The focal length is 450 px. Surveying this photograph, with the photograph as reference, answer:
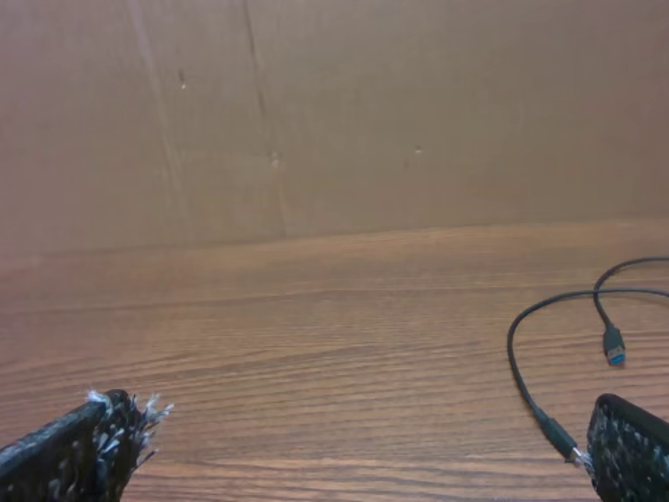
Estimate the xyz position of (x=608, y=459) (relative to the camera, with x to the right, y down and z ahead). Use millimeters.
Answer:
(54, 41, 85)

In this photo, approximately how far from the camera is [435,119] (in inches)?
22.11

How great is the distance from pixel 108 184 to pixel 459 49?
511 millimetres

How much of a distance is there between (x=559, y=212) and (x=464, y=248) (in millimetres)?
154

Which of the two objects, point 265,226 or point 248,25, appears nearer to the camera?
point 248,25

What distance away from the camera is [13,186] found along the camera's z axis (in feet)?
2.259

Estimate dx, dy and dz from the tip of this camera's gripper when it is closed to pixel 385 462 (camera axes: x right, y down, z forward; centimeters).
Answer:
(2.6, 10.5, 20.1)

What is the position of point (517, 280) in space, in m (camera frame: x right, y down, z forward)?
(0.197, 0.032, 0.471)

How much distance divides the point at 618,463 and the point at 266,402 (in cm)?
31.2

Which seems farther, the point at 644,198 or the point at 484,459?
the point at 644,198

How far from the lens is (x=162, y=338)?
1.548 ft

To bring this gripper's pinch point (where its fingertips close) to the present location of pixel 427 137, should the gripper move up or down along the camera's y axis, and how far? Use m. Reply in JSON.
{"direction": "up", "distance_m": 0.180}

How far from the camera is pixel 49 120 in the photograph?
63.8 centimetres

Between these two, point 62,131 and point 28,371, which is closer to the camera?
point 28,371

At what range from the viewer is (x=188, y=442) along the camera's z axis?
1.113ft

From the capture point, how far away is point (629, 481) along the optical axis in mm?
79

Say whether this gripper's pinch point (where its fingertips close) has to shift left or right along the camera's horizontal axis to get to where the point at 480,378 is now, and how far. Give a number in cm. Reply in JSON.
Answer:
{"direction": "right", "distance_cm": 10.8}

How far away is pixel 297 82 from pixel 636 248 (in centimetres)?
45.1

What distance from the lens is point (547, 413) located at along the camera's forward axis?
0.308 metres

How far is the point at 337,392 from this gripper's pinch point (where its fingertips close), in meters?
0.279

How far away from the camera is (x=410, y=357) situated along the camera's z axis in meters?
0.385

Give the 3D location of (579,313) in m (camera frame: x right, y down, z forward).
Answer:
(0.229, 0.058, 0.405)

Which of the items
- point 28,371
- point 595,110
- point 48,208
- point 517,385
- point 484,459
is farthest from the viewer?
point 48,208

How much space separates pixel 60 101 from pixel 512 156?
23.54 inches

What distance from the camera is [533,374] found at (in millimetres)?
345

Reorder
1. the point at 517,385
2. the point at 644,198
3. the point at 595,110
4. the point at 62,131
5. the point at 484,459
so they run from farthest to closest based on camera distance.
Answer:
the point at 62,131 > the point at 644,198 > the point at 595,110 > the point at 517,385 > the point at 484,459

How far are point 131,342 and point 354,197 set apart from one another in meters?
0.321
